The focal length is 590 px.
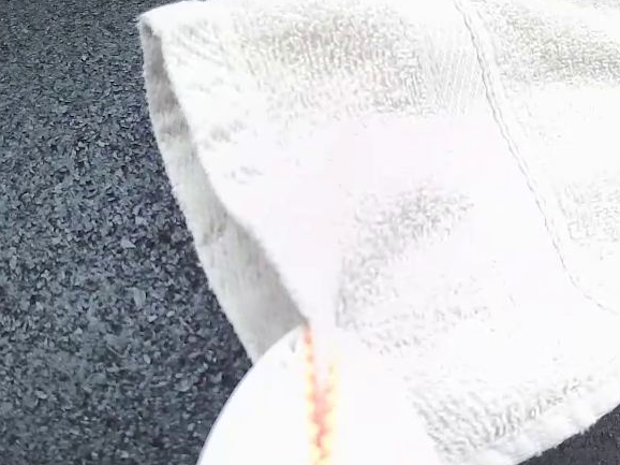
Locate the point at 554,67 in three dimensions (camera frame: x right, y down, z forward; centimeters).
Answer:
(6.7, -4.6, 14.6)

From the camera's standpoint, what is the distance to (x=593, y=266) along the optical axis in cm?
13.1

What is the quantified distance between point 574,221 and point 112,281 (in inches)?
4.49

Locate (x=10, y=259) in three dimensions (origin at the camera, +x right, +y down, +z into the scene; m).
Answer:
(-0.077, 0.006, 0.132)

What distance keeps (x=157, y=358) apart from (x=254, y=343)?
0.077ft

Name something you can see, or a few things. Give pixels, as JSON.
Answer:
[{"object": "towel", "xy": [406, 193]}]

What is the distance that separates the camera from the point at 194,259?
14.1cm

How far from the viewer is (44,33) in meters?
0.159

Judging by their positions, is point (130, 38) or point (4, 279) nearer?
point (4, 279)

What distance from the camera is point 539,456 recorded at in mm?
135

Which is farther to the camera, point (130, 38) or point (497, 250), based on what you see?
point (130, 38)

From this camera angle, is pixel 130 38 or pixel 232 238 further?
pixel 130 38

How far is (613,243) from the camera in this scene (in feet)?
0.440

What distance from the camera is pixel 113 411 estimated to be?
12.4 centimetres

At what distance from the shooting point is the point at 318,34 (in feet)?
0.430

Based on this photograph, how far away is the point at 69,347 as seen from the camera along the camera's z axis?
0.127m

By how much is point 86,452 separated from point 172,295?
44mm

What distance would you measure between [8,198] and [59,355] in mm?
46
